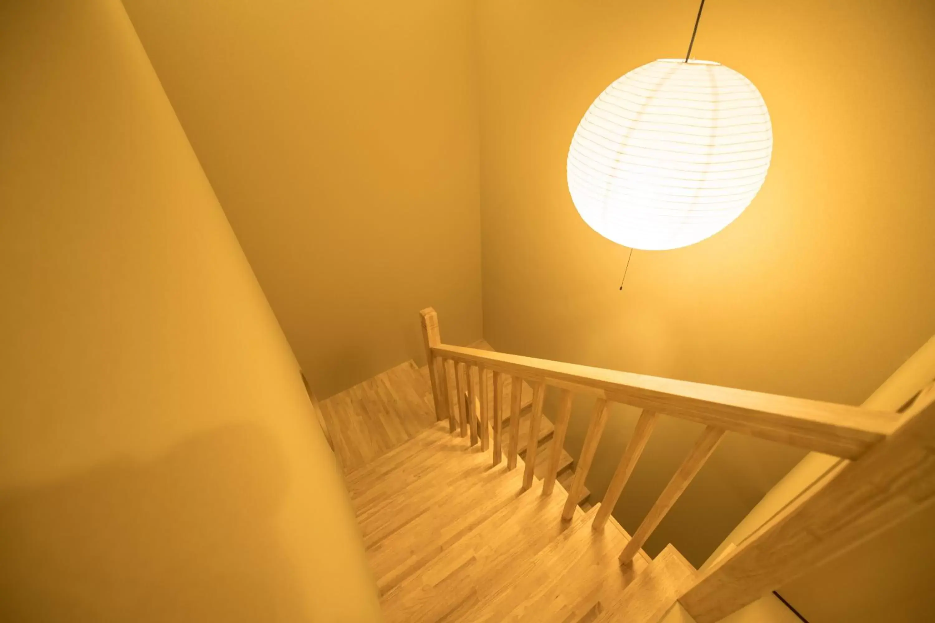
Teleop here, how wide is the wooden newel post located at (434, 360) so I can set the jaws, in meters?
0.093 meters
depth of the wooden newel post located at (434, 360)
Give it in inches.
119.7 inches
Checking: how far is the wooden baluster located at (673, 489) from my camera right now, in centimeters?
137.6 centimeters
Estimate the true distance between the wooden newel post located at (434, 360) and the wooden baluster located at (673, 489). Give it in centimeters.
186.9 centimeters
